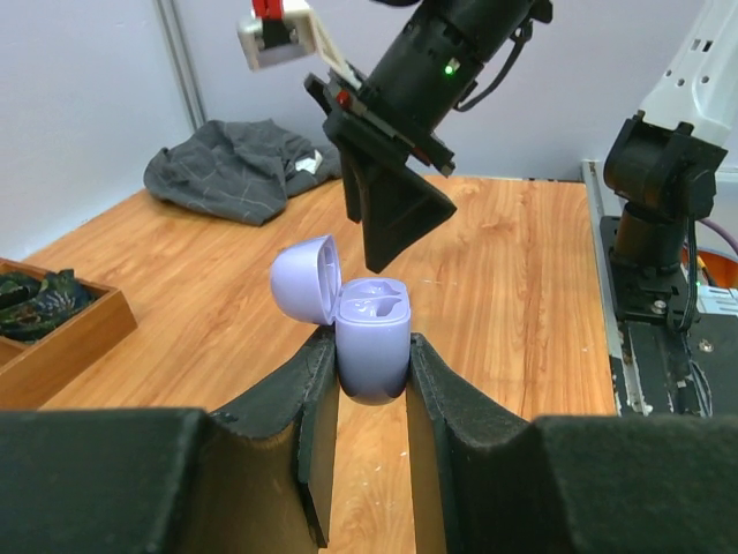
### Which lies at a shorter distance from the camera: the surface at (502, 128) or the surface at (283, 215)?
A. the surface at (502, 128)
B. the surface at (283, 215)
B

### What's the camera depth reading for the surface at (400, 51)?
A. 59cm
B. 27cm
B

### So how far away from us is the surface at (630, 274) in this picture?
A. 11cm
B. 46cm
C. 94cm
D. 23cm
B

### Find the distance between the surface at (484, 290) and the camera.
A. 71cm
B. 47cm
B

### Please report the distance between the lens and the surface at (291, 275).
A. 18cm
B. 12cm
B

### What is the true 3D distance from the surface at (291, 275) to the surface at (319, 521)?
A. 6cm
B. 18cm
C. 10cm
D. 3cm
A

